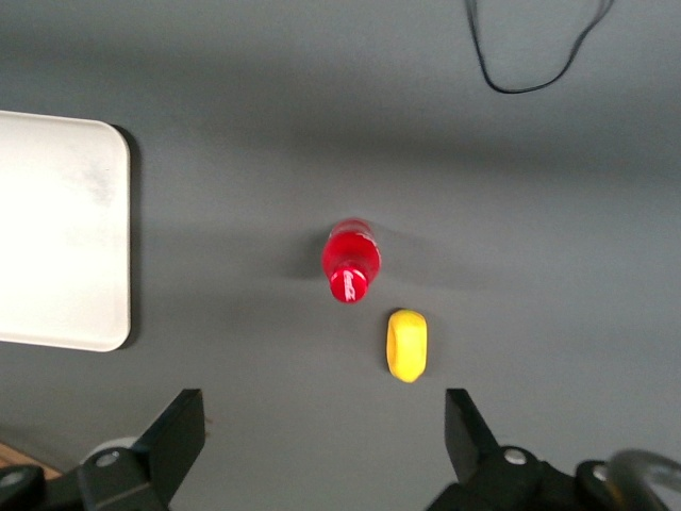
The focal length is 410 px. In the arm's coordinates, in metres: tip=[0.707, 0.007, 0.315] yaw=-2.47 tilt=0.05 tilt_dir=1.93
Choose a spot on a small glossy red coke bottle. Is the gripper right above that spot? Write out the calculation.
Small glossy red coke bottle: at (351, 256)
Spot straight below the gripper: (335, 297)
Offset right in the picture ≈ 0.011 m
Offset up in the picture ≈ 0.024 m
Picture right, in the arm's axes = (cos(yaw), sin(yaw)) = (cos(-2.47), sin(-2.47)) = (-0.783, -0.622)
Picture up, in the arm's axes = (-sin(yaw), cos(yaw)) = (0.622, -0.783)
Move = offset right * picture right + offset up * picture up = 0.011 * (-0.783, -0.622) + 0.024 * (0.622, -0.783) = (0.006, -0.026) m
Goal = tip + move = (0.707, 0.007) + (0.006, -0.026) = (0.713, -0.019) m
Length of the move = sqrt(0.006^2 + (-0.026)^2) = 0.027 m
Lined up (within 0.02 m)? 0.027 >= 0.02, so no
